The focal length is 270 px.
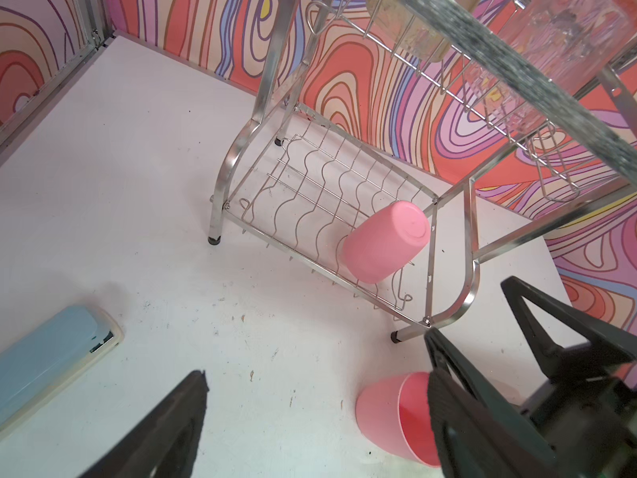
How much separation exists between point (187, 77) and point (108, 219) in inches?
11.65

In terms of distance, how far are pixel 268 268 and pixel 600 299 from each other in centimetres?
85.4

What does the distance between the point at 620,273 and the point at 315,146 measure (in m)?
0.80

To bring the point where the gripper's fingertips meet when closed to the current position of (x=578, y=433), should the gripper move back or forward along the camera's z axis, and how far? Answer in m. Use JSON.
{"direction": "forward", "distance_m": 0.051}

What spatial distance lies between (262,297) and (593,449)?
31.5 centimetres

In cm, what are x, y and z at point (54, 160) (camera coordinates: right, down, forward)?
(-33.2, -9.2, 33.2)

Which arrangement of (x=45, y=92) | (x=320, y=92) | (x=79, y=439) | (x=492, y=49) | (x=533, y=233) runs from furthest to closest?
(x=320, y=92)
(x=45, y=92)
(x=533, y=233)
(x=79, y=439)
(x=492, y=49)

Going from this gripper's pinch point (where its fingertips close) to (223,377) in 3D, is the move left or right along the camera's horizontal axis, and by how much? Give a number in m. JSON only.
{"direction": "left", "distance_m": 0.108}

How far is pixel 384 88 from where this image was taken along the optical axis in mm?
552

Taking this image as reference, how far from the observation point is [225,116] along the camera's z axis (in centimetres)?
48.0

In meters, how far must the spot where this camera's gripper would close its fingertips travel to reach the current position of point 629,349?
0.21

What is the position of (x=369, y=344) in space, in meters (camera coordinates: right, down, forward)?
(0.077, 0.148, 0.402)

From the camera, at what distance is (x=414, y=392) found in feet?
1.06

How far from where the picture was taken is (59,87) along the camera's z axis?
39.9cm

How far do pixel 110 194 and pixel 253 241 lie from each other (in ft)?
0.62

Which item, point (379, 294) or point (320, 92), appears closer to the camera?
point (379, 294)

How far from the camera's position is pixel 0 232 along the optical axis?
281 millimetres

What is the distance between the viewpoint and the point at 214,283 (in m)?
0.35

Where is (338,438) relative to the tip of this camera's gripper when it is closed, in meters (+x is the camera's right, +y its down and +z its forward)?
(0.026, 0.179, 0.235)

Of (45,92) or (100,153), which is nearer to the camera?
(100,153)

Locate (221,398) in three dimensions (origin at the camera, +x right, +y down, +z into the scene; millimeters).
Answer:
(-108, 166, 298)

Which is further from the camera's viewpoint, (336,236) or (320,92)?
(320,92)

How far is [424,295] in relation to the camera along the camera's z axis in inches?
19.32

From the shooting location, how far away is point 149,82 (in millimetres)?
443

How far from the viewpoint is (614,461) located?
5.34 inches

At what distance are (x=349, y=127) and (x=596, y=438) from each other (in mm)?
597

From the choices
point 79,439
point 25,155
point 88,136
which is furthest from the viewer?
point 88,136
